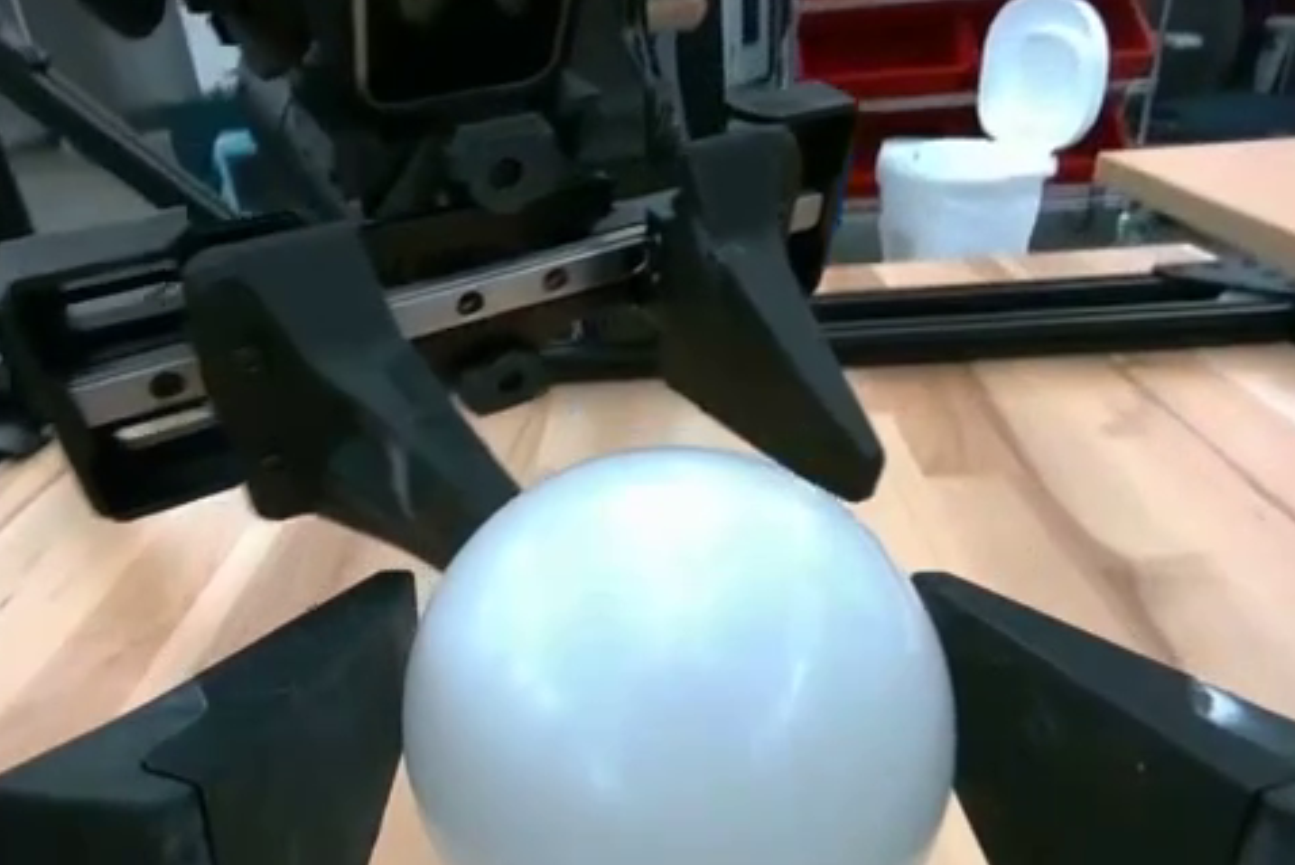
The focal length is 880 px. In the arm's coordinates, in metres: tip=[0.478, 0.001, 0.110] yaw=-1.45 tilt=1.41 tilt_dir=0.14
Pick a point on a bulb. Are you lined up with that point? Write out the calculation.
Bulb: at (681, 741)
Spot straight below the gripper: (663, 598)
Gap right in the picture ~ -0.001 m
Gap up in the picture ~ -0.029 m
Picture right, in the arm's axes = (cos(yaw), sin(yaw)) = (cos(-1.45), sin(-1.45)) = (0.121, -0.993)
Picture up, in the arm's axes = (-sin(yaw), cos(yaw)) = (0.993, 0.121)
Move = gap right * picture right + gap up * picture up = -0.001 * (0.121, -0.993) + (-0.029) * (0.993, 0.121) = (-0.029, -0.003) m
Target = tip + move = (0.478, 0.001) + (-0.029, -0.003) = (0.449, -0.002) m
Distance to move = sqrt((-0.029)**2 + (-0.003)**2) = 0.029 m
Lined up (within 0.02 m)? 0.029 >= 0.02, so no
